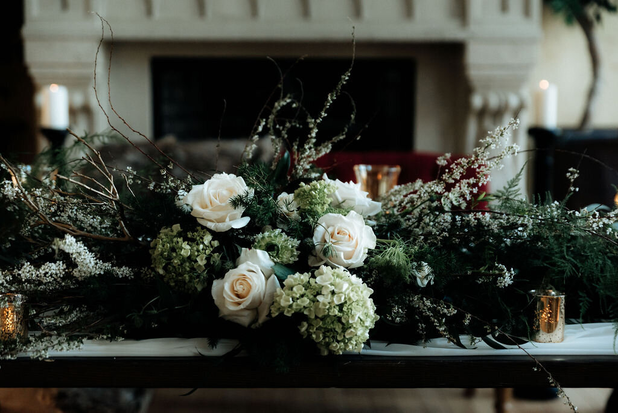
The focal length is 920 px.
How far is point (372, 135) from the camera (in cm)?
381.8
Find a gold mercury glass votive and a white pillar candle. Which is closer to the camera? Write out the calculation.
Gold mercury glass votive: at (548, 316), depth ≈ 129.4 cm
White pillar candle: at (547, 105), depth ≈ 259.8 cm
Compare the depths: 129.4 < 259.8
Closer to the camera: gold mercury glass votive
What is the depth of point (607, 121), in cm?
376.0
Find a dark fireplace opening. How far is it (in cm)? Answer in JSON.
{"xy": [303, 79], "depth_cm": 378.5}
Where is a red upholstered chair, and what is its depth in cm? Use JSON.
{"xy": [401, 159], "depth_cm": 225.7}
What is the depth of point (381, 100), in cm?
379.4
